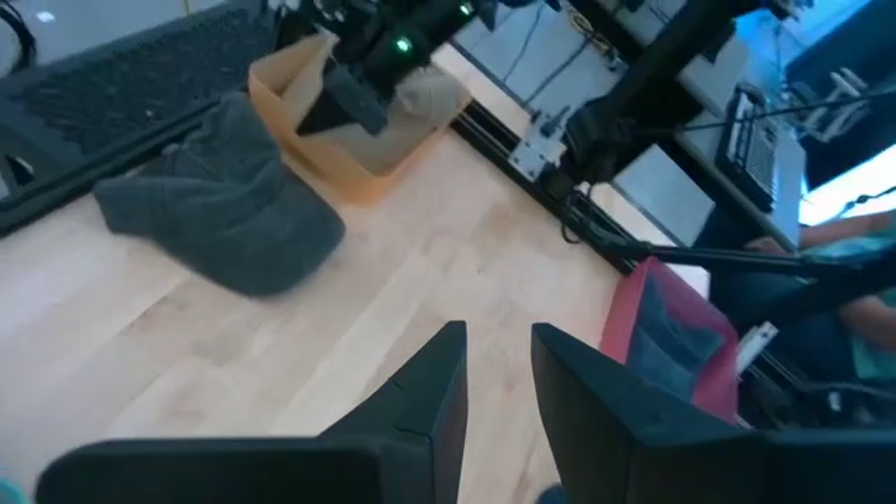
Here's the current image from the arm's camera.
How far past the fingertips, in the pointing direction, is the grey hat?
A: 72 mm
B: 146 mm
C: 36 mm
D: 293 mm
D
How big is the sideways gap from the hand to the grey hat, and which way?
A: 218 mm right
B: 218 mm left
B
